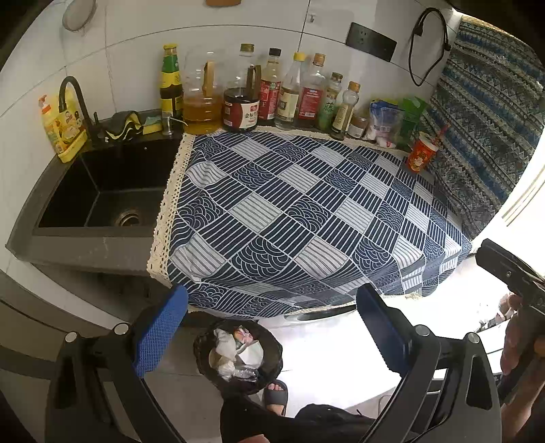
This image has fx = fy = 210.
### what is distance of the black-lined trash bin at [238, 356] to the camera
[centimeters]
56.1cm

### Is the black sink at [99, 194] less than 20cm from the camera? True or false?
false

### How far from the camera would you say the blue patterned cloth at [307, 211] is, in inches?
16.3in

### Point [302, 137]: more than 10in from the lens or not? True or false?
true

